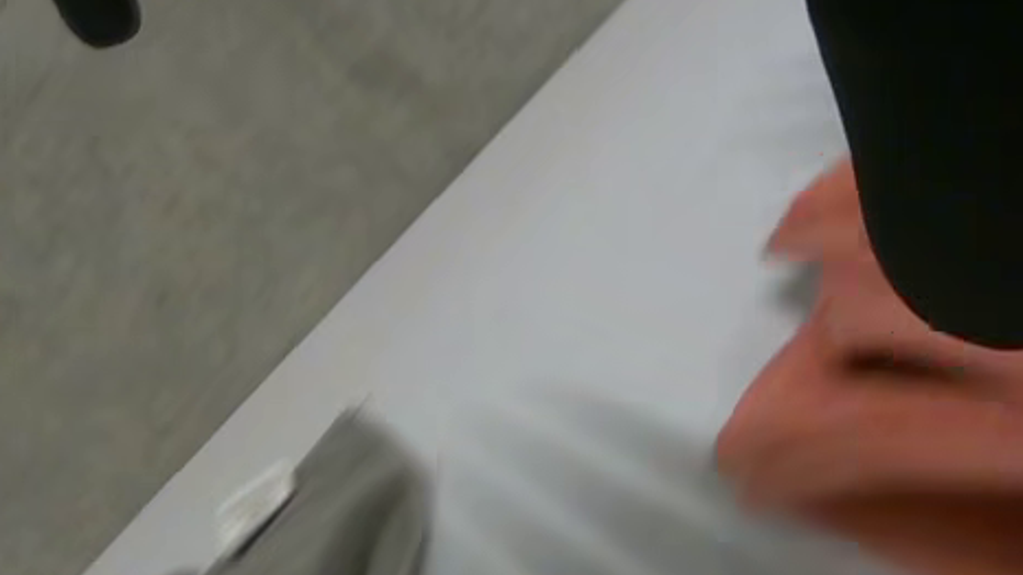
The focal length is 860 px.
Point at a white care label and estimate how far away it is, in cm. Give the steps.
Location: (253, 505)
Edge pixels: (219, 539), (291, 468)
Apparent size = sqrt((291 - 219)^2 + (539 - 468)^2) = 101 px
Actual size ≈ 4.9 cm
Distance = focal length * actual size / apparent size = 860 * 4.9 / 101 = 41.7 cm
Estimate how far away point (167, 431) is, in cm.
63.9
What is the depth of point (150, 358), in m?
0.631
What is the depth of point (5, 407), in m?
0.598
